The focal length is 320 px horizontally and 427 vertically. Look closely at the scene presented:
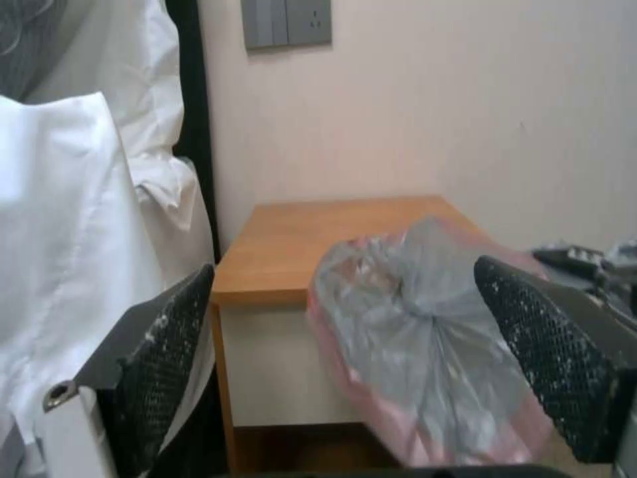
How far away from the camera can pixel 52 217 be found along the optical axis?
0.136 metres

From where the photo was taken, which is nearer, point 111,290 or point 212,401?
point 111,290

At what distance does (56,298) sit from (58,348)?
0.016 meters

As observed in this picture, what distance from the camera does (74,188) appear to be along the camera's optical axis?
0.142 meters

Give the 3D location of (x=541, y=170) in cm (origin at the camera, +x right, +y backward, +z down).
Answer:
(48.9, -70.0, -11.8)

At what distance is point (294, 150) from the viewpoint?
2.252 ft

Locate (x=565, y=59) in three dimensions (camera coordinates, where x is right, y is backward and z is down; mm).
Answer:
(499, -643, -278)

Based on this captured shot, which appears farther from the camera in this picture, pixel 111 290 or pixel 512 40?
pixel 512 40

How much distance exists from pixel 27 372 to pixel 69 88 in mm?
422

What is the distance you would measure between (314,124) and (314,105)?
0.028 m

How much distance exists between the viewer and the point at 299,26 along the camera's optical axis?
62.3 cm

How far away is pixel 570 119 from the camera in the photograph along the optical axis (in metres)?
0.672

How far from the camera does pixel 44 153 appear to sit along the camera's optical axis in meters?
0.136

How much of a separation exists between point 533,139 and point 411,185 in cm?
26.6

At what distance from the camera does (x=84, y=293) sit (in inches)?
5.54

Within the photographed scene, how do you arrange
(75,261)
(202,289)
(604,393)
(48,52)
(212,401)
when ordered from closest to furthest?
(604,393), (202,289), (75,261), (48,52), (212,401)

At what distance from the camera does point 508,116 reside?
67.1cm

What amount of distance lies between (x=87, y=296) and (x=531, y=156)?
80.4 cm

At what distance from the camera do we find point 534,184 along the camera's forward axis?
2.320ft

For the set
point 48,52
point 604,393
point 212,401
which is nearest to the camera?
point 604,393

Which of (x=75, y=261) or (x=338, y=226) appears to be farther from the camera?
(x=338, y=226)

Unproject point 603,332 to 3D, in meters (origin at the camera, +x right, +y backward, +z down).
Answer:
(0.069, -0.078, 0.016)

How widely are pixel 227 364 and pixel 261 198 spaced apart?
0.340m
